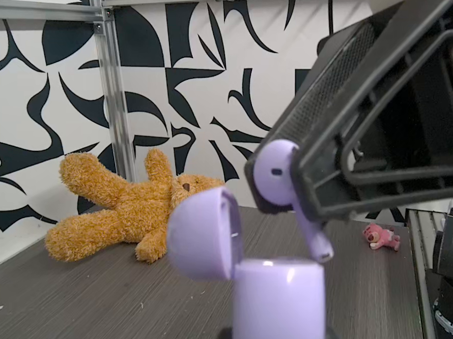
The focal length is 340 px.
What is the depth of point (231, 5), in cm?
74.7
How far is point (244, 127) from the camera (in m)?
0.817
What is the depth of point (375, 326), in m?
0.461
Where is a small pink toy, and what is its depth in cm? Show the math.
Location: (378, 237)
Edges: (363, 232), (398, 247)
Size in the image = √((398 - 363)² + (247 - 232)²) = 38 px
Real size ≈ 6.6 cm
Distance = focal length · real size / size in the image = 340 · 6.6 / 38 = 59.1 cm
